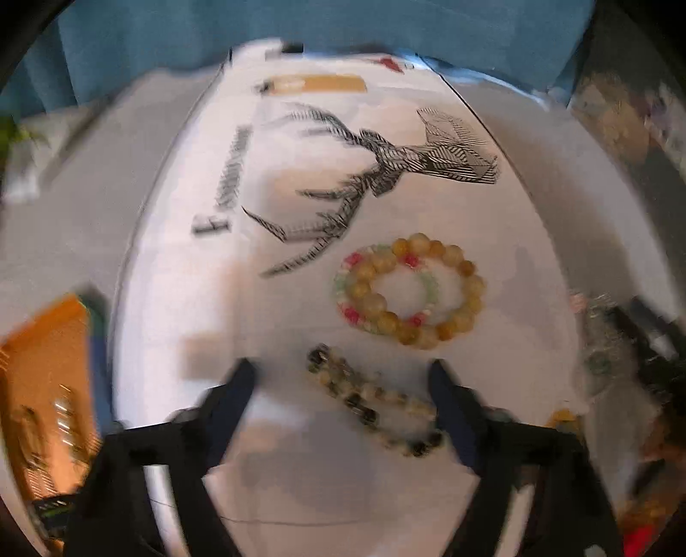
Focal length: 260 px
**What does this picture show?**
A dark two-fingered gripper is over a white surface printed with a black deer head, with beaded bracelets lying on it and an orange tray off to the side.

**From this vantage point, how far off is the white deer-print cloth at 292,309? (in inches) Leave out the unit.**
5.2

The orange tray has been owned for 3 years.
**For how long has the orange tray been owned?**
3 years

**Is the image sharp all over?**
No, it's rather soft, and the outer areas are especially blurry.

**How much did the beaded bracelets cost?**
Can't tell from the photo.

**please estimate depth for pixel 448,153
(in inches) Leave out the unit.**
7.4

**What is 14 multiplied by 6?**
84

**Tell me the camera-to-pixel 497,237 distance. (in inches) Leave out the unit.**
6.2

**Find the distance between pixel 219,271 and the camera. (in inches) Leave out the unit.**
5.4

